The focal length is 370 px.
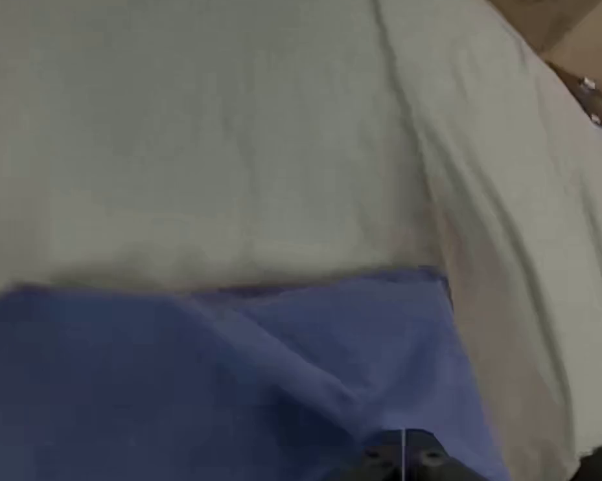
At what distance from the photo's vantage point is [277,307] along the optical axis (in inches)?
7.01

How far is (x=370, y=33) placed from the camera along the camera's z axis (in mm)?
341

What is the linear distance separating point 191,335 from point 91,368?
4.9 centimetres

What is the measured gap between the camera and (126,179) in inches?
7.56

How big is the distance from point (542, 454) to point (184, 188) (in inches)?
10.80

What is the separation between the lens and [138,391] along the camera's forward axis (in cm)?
14.3

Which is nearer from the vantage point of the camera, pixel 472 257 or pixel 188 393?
pixel 188 393

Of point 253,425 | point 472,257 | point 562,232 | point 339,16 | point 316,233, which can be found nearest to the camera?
point 253,425

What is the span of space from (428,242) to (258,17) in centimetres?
25.0

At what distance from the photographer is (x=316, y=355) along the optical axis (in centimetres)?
16.6

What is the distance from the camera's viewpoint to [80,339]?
0.145m

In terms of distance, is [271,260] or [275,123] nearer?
[271,260]

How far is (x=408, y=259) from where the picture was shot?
0.710 feet

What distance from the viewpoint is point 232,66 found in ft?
0.843

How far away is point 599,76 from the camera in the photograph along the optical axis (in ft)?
1.942

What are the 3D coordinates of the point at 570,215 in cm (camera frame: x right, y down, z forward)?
(27.4, -3.4, 30.9)

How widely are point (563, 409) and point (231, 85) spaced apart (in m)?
0.332

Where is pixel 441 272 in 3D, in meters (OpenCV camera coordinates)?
(0.088, 0.020, 0.219)

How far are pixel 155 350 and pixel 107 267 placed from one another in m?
0.048

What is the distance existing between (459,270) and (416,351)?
7.5cm

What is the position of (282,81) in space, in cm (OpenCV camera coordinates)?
(-1.9, -11.8, 26.3)

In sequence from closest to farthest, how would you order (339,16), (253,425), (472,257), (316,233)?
(253,425), (316,233), (472,257), (339,16)

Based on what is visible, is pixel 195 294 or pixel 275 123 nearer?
pixel 195 294
